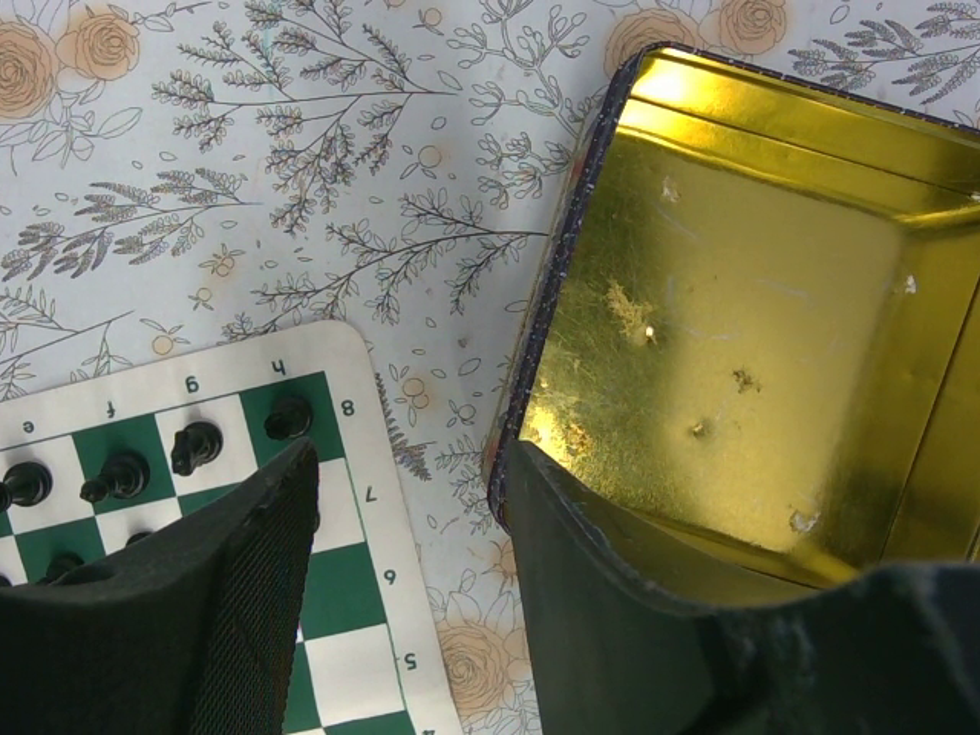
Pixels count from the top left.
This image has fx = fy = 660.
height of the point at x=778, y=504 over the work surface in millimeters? ~0mm.
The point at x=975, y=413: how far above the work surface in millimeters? ~25mm.
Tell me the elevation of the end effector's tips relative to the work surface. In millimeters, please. ~126mm.
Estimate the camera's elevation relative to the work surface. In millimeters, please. ~273mm.
